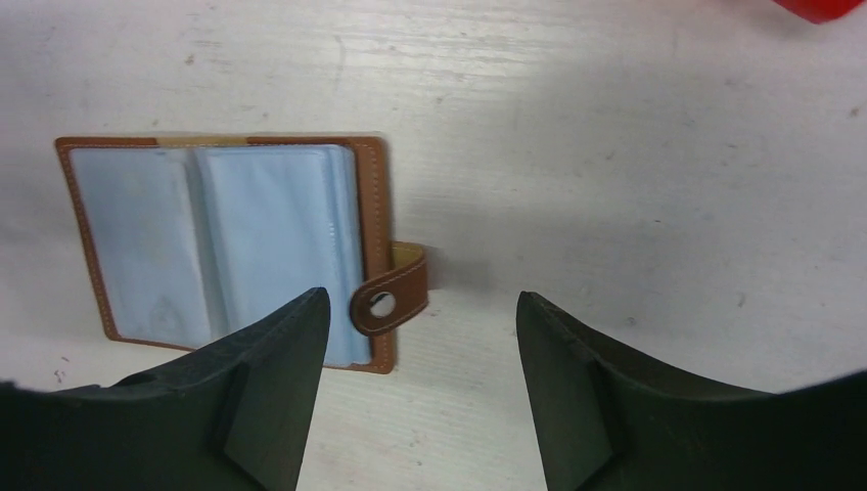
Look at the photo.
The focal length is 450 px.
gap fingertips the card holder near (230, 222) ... 3.8 in
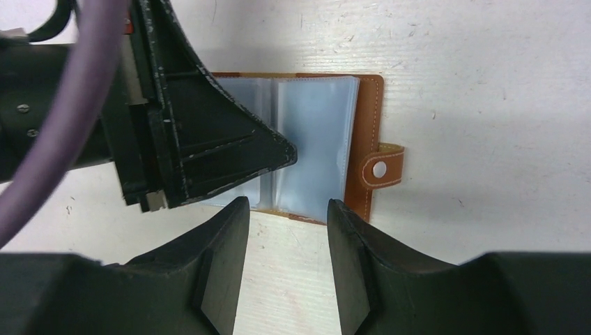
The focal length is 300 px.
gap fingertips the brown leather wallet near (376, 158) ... 2.7 in
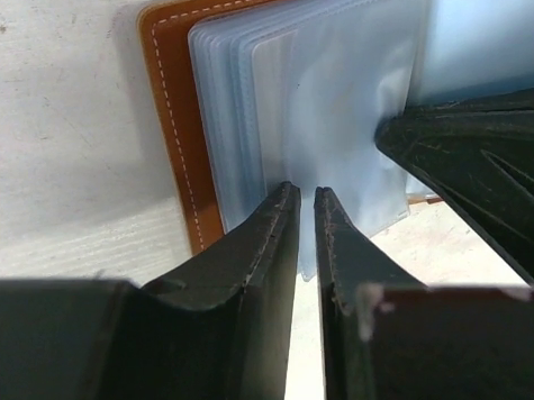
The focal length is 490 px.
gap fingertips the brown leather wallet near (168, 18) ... 2.5 in
